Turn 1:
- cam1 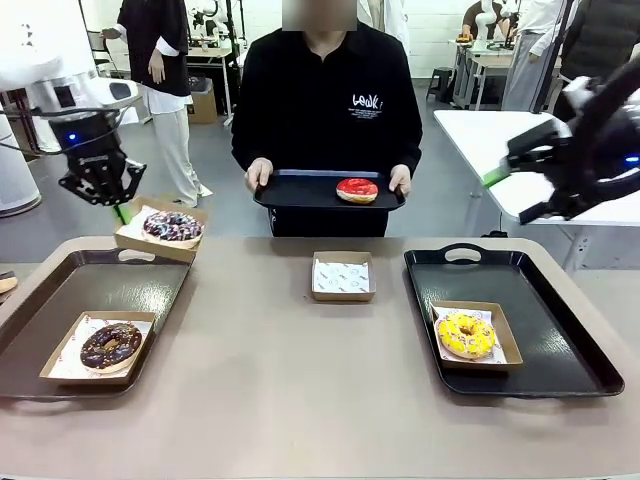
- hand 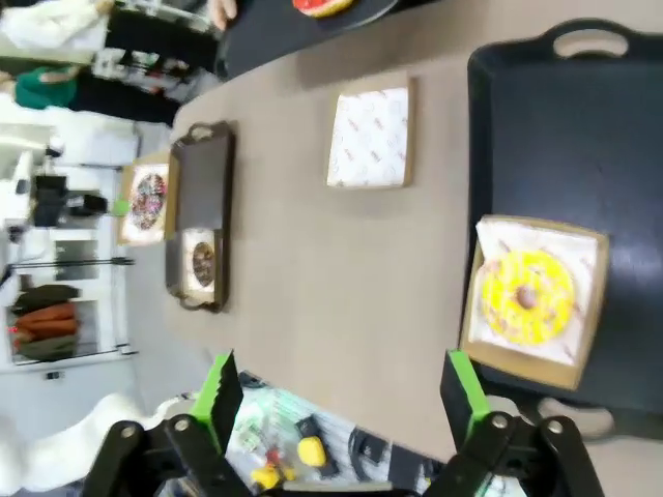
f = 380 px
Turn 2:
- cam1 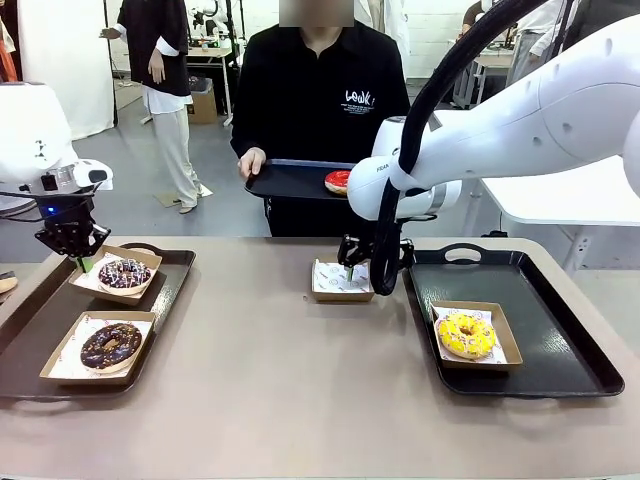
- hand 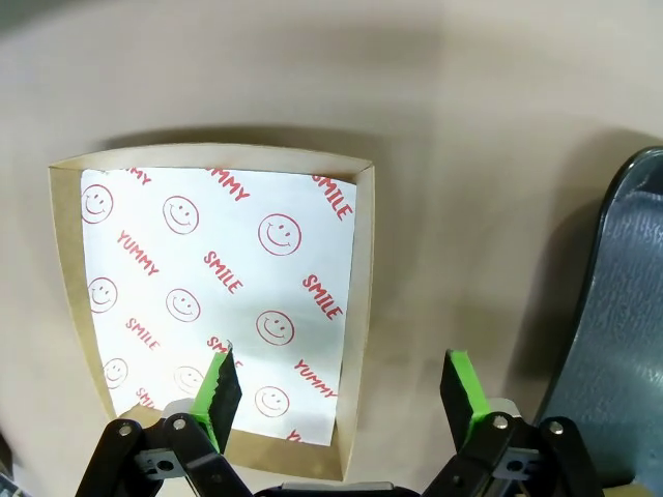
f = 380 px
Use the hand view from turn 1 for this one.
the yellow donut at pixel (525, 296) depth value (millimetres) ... 323
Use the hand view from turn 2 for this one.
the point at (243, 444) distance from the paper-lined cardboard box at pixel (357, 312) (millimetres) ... 96
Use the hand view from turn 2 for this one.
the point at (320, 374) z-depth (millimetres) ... 168
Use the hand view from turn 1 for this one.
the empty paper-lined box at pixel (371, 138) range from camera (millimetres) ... 487
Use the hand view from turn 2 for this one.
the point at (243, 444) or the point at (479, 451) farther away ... point at (243, 444)
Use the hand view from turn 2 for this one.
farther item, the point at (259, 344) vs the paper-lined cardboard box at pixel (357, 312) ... point at (259, 344)
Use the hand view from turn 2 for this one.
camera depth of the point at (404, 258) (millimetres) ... 148
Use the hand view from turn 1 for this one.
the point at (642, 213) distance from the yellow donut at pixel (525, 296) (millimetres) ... 147
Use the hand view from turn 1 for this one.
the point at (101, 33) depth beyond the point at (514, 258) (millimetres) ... 1100
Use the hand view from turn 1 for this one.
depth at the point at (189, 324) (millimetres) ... 860
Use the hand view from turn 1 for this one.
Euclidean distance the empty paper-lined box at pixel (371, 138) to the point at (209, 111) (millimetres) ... 483
